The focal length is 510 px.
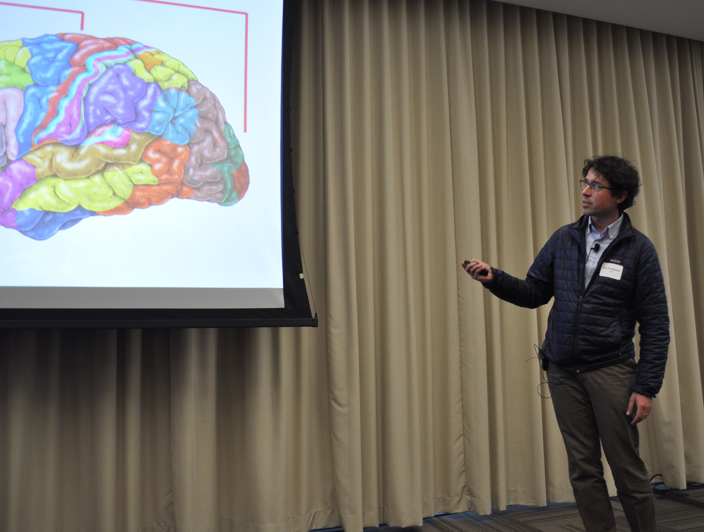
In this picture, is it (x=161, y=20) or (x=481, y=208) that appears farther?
(x=481, y=208)

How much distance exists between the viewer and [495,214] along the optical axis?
2.77 meters

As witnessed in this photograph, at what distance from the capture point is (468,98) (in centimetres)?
273

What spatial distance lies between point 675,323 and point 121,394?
9.84 feet

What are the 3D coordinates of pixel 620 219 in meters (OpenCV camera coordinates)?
(0.97, -0.17, 1.84)

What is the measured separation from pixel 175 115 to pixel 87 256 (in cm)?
68

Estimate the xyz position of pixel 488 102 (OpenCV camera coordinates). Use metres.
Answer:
(0.73, -0.88, 2.77)

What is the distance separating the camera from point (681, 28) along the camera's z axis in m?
3.07

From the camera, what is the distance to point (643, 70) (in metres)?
3.14

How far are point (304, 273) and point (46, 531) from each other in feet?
4.79

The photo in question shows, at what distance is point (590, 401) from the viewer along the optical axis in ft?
5.84

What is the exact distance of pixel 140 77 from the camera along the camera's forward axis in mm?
2102

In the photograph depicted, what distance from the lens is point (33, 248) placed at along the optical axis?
191 centimetres

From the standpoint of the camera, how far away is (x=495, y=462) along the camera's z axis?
2.55 m

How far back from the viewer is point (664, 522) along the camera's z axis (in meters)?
2.33

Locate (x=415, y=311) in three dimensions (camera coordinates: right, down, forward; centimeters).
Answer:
(31, 23, 254)

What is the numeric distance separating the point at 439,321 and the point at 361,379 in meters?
0.50

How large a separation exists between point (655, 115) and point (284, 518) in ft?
10.1

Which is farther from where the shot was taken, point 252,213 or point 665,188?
point 665,188

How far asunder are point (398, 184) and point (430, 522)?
164cm

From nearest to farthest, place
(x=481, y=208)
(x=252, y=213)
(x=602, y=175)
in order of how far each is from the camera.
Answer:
(x=602, y=175)
(x=252, y=213)
(x=481, y=208)

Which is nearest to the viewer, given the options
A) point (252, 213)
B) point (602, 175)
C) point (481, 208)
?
point (602, 175)

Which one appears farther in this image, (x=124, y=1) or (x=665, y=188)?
(x=665, y=188)
